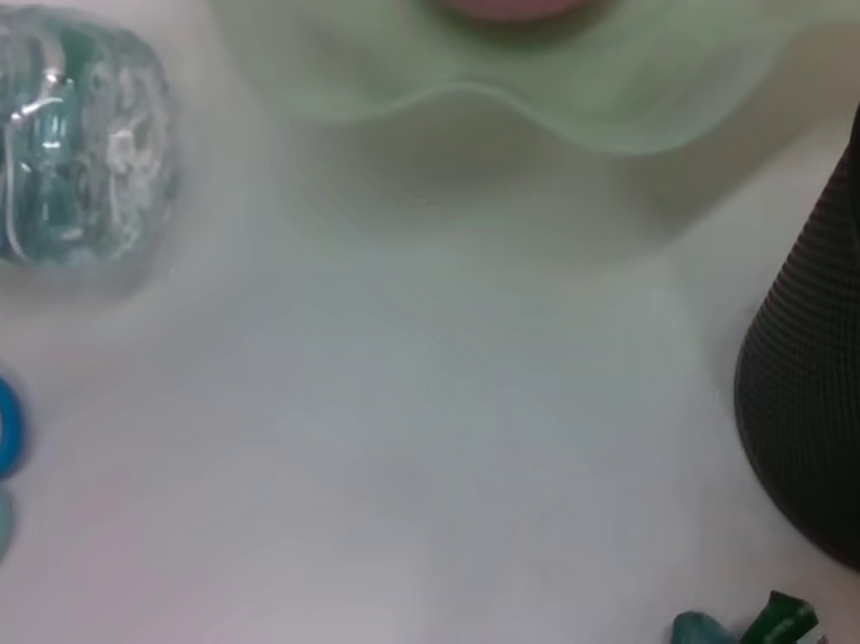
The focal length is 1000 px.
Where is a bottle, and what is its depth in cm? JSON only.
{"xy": [70, 115], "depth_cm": 21.6}
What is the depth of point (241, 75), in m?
0.28
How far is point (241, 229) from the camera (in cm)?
26.0
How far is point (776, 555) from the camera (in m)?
0.22
